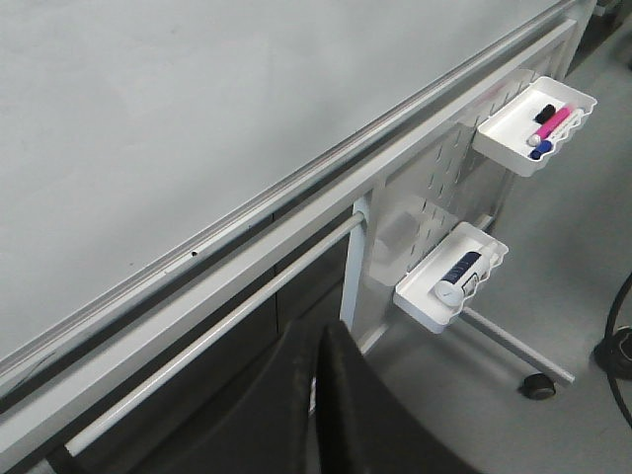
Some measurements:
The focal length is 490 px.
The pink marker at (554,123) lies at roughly 63.9 cm from the camera.
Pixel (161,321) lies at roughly 28.6 cm from the camera.
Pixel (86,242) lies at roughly 22.4 cm from the camera.
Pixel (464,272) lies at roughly 70.0 cm from the camera.
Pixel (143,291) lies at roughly 26.5 cm from the camera.
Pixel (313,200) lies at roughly 37.6 cm from the camera.
